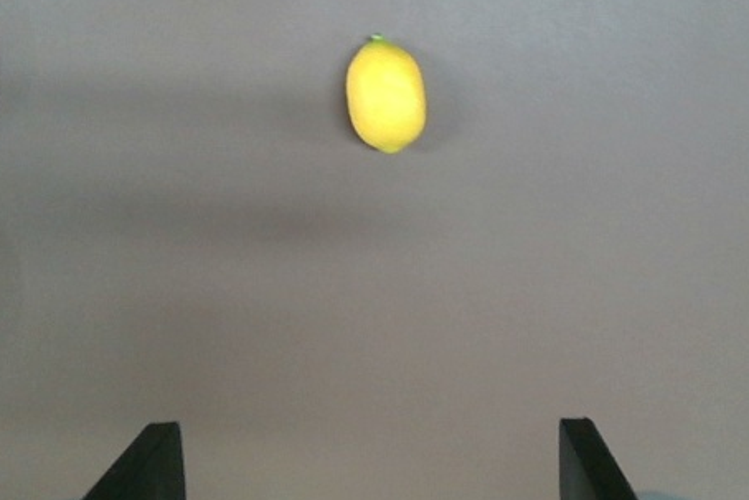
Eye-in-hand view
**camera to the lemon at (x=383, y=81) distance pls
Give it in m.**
0.484 m

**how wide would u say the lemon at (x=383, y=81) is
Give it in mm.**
60 mm

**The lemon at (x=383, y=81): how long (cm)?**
9.2 cm

